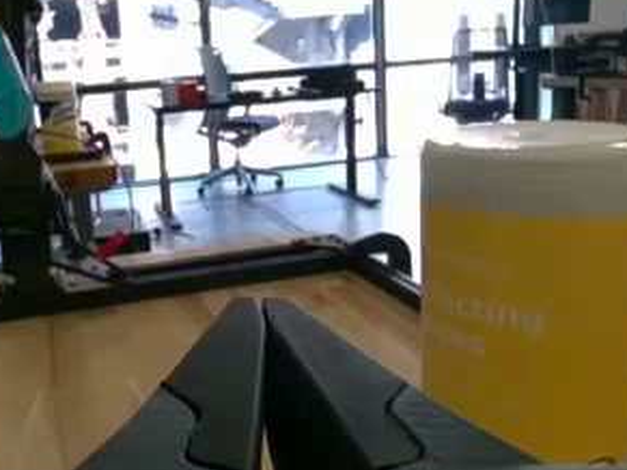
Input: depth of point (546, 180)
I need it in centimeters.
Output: 30.9 cm or so.
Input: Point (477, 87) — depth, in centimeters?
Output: That's 488.3 cm.
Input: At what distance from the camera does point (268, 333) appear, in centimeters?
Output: 9.2 cm or so.
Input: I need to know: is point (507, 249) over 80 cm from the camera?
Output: no
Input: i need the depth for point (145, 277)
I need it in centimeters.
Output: Point (145, 277) sits about 76.7 cm away.
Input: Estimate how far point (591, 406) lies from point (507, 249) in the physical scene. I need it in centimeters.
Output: Roughly 8.3 cm.
